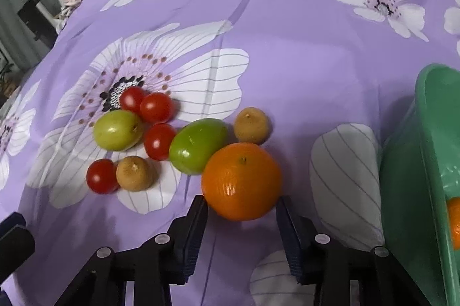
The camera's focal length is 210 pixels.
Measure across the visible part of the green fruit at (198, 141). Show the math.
True span: about 4.3 cm
Edge pixels: (176, 168), (218, 119)
Span in pixels = sqrt((218 - 176)^2 + (168 - 119)^2) = 65 px
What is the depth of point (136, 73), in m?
0.183
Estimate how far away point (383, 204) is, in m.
0.092
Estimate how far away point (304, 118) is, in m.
0.143
